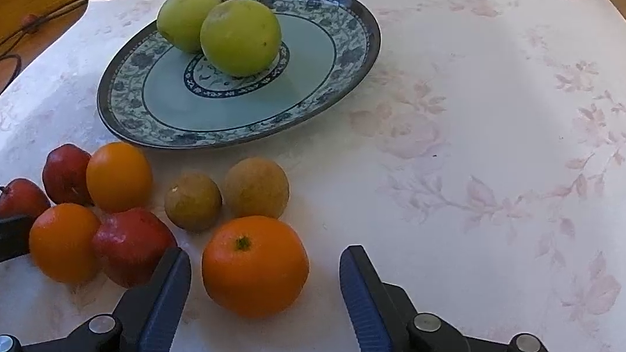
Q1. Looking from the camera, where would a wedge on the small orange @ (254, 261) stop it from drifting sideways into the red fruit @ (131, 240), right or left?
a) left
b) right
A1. a

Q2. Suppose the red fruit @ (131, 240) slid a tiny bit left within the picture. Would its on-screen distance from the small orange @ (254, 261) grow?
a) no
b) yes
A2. b

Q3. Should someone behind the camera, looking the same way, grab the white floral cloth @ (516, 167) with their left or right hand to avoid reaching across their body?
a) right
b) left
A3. a

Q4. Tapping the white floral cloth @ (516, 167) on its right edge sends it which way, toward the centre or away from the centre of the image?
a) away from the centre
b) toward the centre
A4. b

